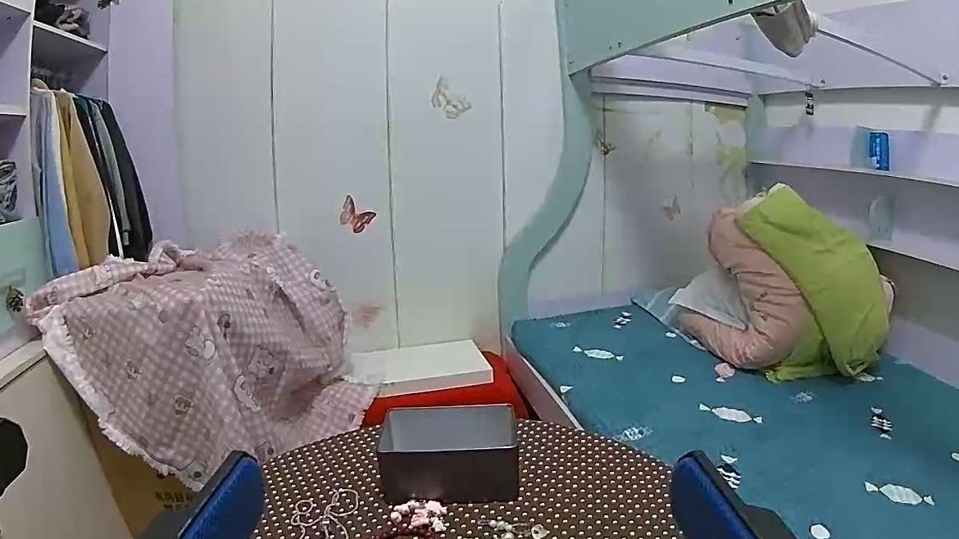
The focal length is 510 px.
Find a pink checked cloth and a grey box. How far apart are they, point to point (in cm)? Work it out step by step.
Pink checked cloth: at (196, 355), depth ≈ 94.3 cm
Grey box: at (456, 451), depth ≈ 48.4 cm
Gap across the image ≈ 55.4 cm
Depth gap = 94.3 − 48.4 = 45.9 cm
Straight-line distance = √(gap across the image² + depth gap²) = √(55.4² + 45.9²) = 71.9 cm
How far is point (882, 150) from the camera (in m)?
1.185
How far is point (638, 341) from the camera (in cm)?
163.8
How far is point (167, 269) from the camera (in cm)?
122.1
